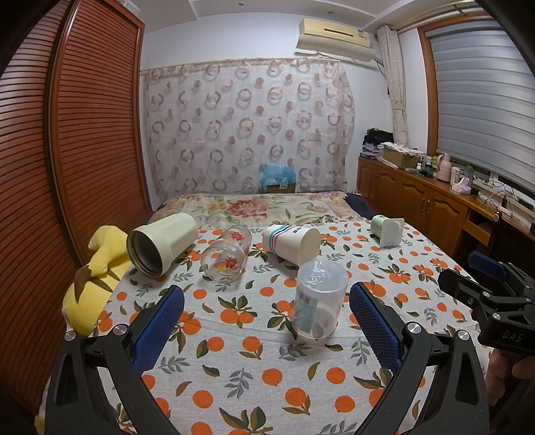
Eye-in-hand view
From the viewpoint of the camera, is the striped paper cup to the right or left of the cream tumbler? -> right
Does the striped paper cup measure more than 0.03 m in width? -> Yes
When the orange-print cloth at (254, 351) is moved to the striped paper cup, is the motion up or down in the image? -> up
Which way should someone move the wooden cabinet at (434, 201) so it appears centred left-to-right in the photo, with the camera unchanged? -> left
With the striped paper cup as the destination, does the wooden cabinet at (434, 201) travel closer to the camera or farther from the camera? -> closer
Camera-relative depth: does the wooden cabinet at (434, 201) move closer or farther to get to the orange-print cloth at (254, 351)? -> closer
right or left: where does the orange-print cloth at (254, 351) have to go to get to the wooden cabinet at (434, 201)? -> right
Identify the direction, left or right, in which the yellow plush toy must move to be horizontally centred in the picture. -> right
